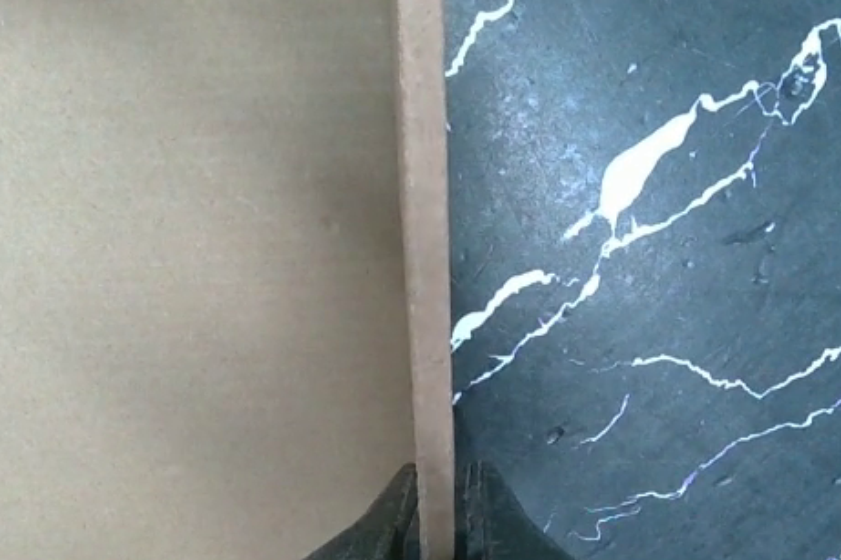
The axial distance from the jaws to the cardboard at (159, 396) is 1.2 cm.
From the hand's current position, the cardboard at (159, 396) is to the left.
